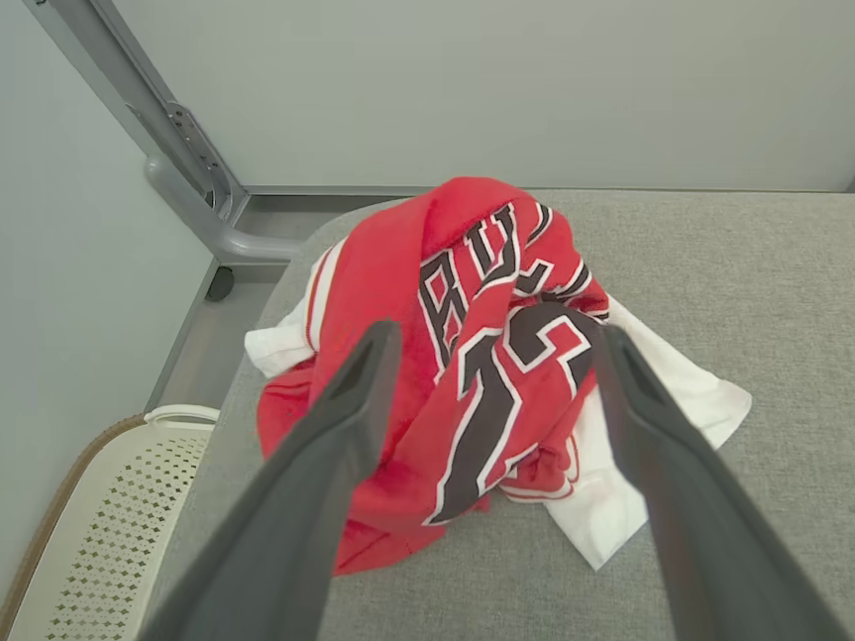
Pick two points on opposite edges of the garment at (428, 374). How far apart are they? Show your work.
Physical size ≈ 17.2 cm
Edges: (314, 265), (613, 551)
Size in pixels = sqrt((613 - 314)^2 + (551 - 265)^2) = 414 px
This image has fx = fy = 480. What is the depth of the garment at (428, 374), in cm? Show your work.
Distance = focal length * physical size / size in pixels = 480 * 17.2 / 414 = 19.9 cm
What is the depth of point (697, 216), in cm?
31.0
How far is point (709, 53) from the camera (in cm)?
52.8
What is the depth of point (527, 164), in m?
0.69
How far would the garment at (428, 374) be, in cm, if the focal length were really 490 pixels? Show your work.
Distance = focal length * physical size / size in pixels = 490 * 17.2 / 414 = 20.4 cm
